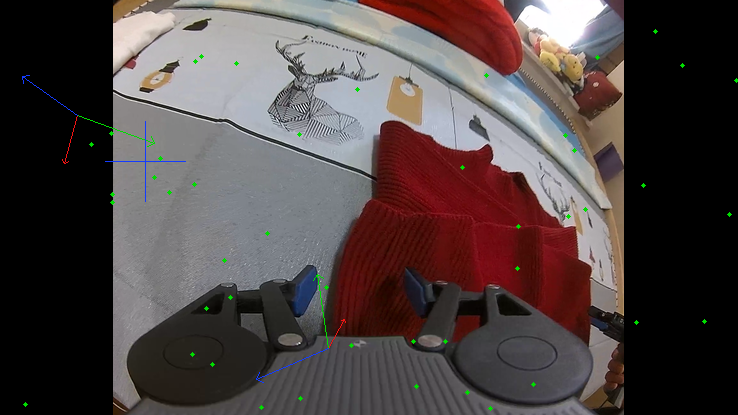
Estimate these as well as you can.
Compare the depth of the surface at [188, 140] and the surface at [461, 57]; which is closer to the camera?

The surface at [188, 140].

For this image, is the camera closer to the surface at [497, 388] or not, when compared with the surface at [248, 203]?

Yes.

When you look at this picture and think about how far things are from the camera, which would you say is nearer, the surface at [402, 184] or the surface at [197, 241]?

The surface at [197, 241].

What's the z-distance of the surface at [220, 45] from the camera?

Approx. 0.267 m.

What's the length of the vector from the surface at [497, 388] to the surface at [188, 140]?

Approx. 0.299 m.

